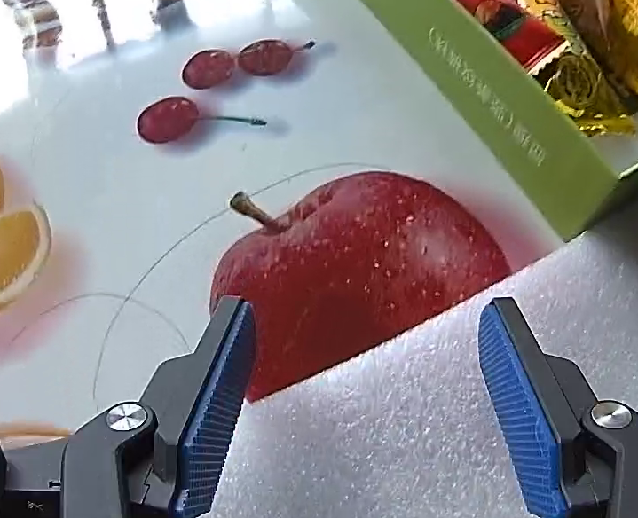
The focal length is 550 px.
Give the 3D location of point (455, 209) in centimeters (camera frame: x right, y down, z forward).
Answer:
(4.1, -1.4, 15.9)

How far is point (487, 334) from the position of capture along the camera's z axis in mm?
115

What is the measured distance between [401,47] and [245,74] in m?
0.059

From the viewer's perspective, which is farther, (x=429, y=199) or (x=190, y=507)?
(x=429, y=199)

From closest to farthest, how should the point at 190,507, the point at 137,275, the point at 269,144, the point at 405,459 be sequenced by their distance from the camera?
the point at 190,507
the point at 405,459
the point at 137,275
the point at 269,144

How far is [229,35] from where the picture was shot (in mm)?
187

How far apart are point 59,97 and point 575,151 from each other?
16.7 centimetres

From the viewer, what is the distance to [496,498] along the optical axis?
116mm

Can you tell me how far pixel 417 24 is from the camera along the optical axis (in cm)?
17.2

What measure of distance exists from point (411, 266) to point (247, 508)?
0.078 metres

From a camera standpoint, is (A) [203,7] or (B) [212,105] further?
(A) [203,7]

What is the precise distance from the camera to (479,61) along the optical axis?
15.2cm

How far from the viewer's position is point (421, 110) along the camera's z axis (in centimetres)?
17.5

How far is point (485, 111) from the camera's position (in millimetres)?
161

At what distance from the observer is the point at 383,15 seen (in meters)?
0.189

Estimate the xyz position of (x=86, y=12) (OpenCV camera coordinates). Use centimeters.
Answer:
(-9.7, -9.6, 19.2)

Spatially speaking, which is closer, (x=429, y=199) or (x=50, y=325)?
(x=50, y=325)

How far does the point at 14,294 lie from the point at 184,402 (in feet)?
0.279

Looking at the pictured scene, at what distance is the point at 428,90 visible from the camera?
0.179m

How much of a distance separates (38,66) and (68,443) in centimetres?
15.7

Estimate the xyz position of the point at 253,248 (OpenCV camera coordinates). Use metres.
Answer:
(-0.018, -0.003, 0.150)

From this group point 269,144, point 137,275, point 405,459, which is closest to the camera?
point 405,459

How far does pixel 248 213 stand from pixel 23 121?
89mm
